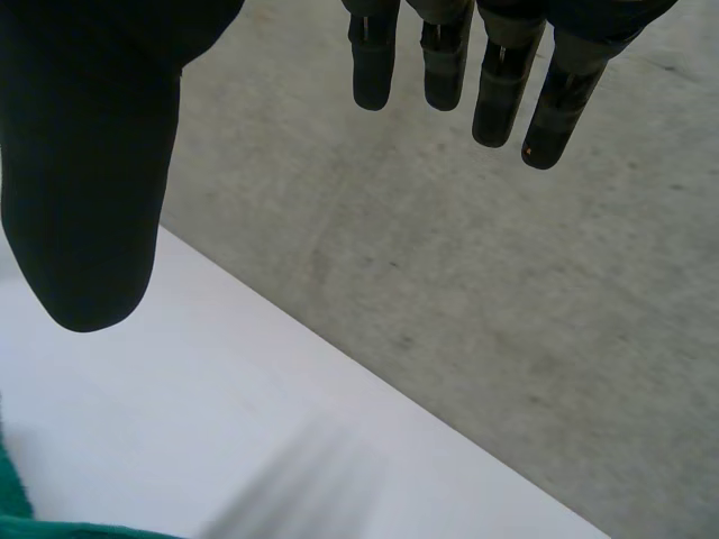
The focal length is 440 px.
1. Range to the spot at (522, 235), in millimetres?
Close to 614 millimetres.
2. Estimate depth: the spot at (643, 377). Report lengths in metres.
That's 0.58 metres.
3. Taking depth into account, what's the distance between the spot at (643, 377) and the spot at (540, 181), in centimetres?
My estimate is 30 centimetres.
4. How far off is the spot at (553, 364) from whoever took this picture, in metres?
Close to 0.62 metres.
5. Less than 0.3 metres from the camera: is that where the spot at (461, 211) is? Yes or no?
no
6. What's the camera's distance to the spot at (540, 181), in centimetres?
60 centimetres.
